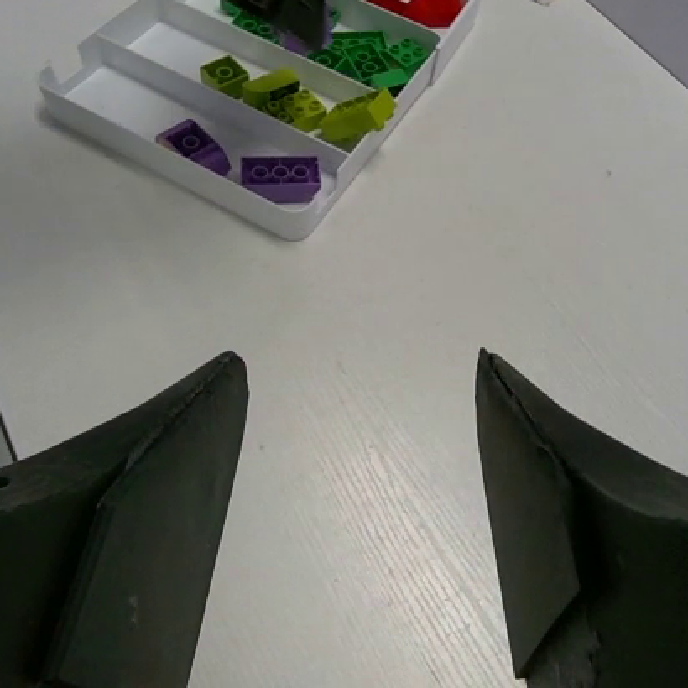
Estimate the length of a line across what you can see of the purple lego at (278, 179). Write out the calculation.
True size ~ 6.3 cm
Edge pixels: (242, 179), (319, 179)
Size in pixels = 319 - 242 = 77 px
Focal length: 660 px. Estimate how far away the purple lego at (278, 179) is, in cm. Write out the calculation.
Depth = focal length * true size / size in pixels = 660 * 6.3 / 77 = 54.0 cm
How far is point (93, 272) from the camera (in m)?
0.488
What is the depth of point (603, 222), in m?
0.578
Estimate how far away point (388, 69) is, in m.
0.607
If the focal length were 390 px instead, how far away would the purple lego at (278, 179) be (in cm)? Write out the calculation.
Depth = focal length * true size / size in pixels = 390 * 6.3 / 77 = 31.9 cm
